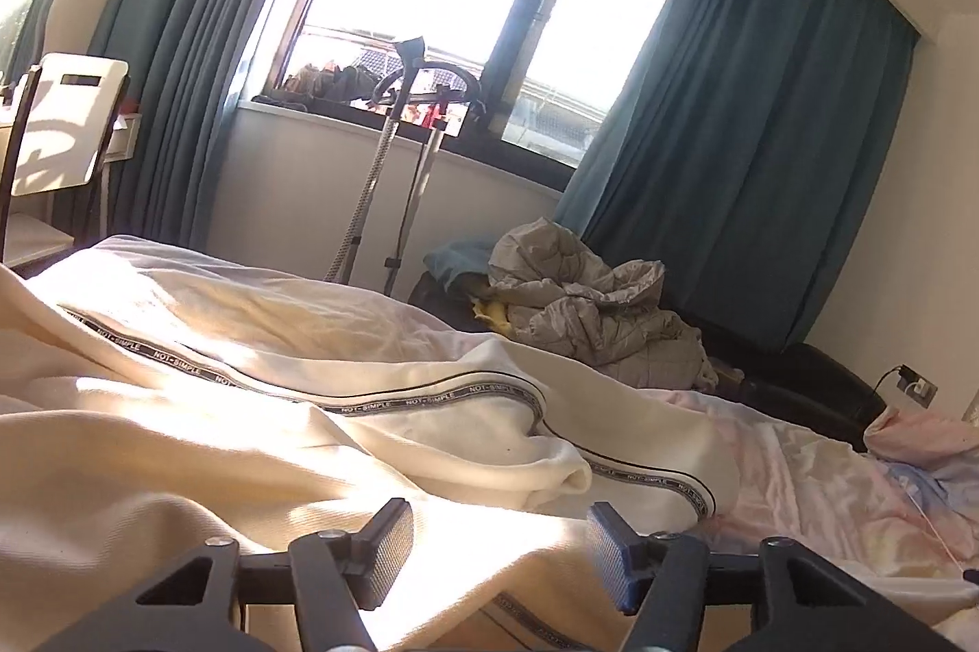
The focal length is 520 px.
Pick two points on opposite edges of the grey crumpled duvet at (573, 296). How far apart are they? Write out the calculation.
True size ≈ 68.7 cm
Edges: (487, 263), (703, 346)
Size in pixels = √((703 - 487)² + (346 - 263)²) = 231 px
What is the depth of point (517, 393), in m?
0.441
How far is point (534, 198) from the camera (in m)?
1.710
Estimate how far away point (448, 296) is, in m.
1.475
